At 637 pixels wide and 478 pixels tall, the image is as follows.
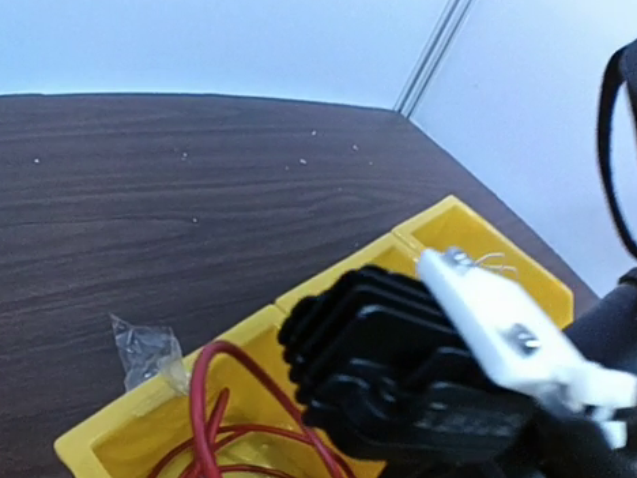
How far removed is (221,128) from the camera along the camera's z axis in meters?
0.500

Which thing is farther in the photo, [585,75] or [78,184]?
[585,75]

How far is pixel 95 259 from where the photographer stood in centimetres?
29.1

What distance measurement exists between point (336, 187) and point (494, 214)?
0.849 ft

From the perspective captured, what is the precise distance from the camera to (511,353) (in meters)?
0.070

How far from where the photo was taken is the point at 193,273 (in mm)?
318

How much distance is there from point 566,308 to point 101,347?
13.90 inches

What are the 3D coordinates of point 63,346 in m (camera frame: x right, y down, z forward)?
(-0.148, 0.060, 0.233)

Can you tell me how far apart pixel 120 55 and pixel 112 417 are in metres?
0.474

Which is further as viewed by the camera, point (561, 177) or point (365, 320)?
point (561, 177)

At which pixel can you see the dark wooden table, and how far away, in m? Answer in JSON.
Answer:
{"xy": [80, 203], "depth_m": 0.326}

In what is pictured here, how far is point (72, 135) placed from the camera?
1.272ft

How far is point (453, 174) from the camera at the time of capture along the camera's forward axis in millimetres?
665

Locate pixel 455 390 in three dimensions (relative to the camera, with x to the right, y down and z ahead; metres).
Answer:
(0.021, 0.023, 0.066)

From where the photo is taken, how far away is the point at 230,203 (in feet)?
1.307

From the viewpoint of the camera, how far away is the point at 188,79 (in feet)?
1.848

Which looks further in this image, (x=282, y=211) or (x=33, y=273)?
(x=282, y=211)

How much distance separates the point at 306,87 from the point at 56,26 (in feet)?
1.265

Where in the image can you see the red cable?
(210, 435)
